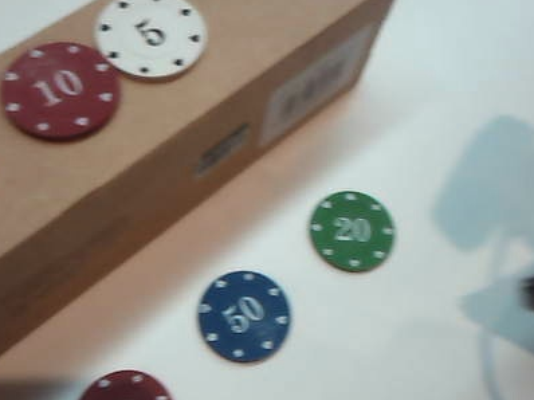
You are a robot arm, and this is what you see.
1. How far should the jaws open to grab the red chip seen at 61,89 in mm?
38 millimeters
